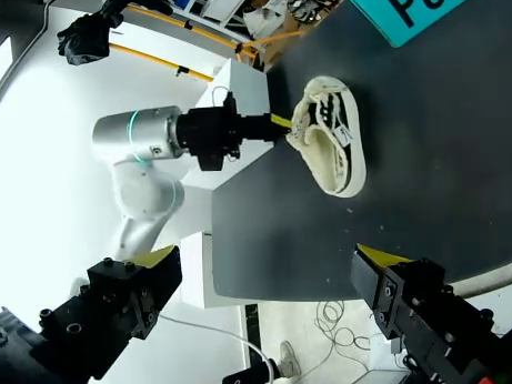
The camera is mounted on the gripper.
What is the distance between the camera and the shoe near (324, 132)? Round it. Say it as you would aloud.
thirty-seven centimetres
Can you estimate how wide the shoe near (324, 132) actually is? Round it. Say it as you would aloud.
twelve centimetres
